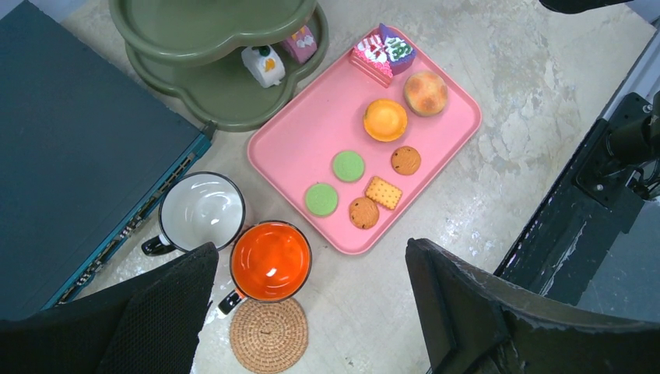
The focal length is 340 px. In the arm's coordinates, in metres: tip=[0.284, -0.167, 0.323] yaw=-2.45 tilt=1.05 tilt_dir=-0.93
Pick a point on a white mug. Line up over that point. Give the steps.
White mug: at (205, 212)
Where the gripper would land: (308, 258)
Gap right in the picture ≈ -0.114 m
Gap up in the picture ≈ 0.048 m
Picture right, in the arm's axes = (cos(yaw), sin(yaw)) = (cos(-2.45), sin(-2.45)) = (-0.770, -0.638)
Picture up, in the arm's axes = (-sin(yaw), cos(yaw)) = (0.638, -0.770)
Move = gap right × picture right + gap up × picture up = -0.114 × (-0.770, -0.638) + 0.048 × (0.638, -0.770) = (0.118, 0.036) m
Goal = tip + move = (0.284, -0.167) + (0.118, 0.036) = (0.402, -0.131) m
Distance to move = √(0.118² + 0.036²) = 0.123 m
Lined up to begin with (within 0.02 m)? 0.123 ≥ 0.02, so no
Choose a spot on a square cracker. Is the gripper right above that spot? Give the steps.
Square cracker: at (381, 192)
Where the gripper would land: (308, 258)
Gap right in the picture ≈ 0.101 m
Gap up in the picture ≈ 0.092 m
Picture right, in the arm's axes = (cos(yaw), sin(yaw)) = (cos(-2.45), sin(-2.45)) = (-0.770, -0.638)
Picture up, in the arm's axes = (-sin(yaw), cos(yaw)) = (0.638, -0.770)
Move = gap right × picture right + gap up × picture up = 0.101 × (-0.770, -0.638) + 0.092 × (0.638, -0.770) = (-0.019, -0.135) m
Goal = tip + move = (0.284, -0.167) + (-0.019, -0.135) = (0.265, -0.302) m
Distance to move = √((-0.019)² + (-0.135)²) = 0.136 m
Lined up (within 0.02 m)? 0.136 ≥ 0.02, so no
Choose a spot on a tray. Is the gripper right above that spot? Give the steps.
Tray: at (314, 128)
Where the gripper would land: (308, 258)
Gap right in the picture ≈ 0.006 m
Gap up in the picture ≈ 0.183 m
Picture right, in the arm's axes = (cos(yaw), sin(yaw)) = (cos(-2.45), sin(-2.45)) = (-0.770, -0.638)
Picture up, in the arm's axes = (-sin(yaw), cos(yaw)) = (0.638, -0.770)
Move = gap right × picture right + gap up × picture up = 0.006 × (-0.770, -0.638) + 0.183 × (0.638, -0.770) = (0.112, -0.145) m
Goal = tip + move = (0.284, -0.167) + (0.112, -0.145) = (0.396, -0.312) m
Distance to move = √(0.112² + (-0.145)²) = 0.183 m
Lined up (within 0.02 m)? 0.183 ≥ 0.02, so no
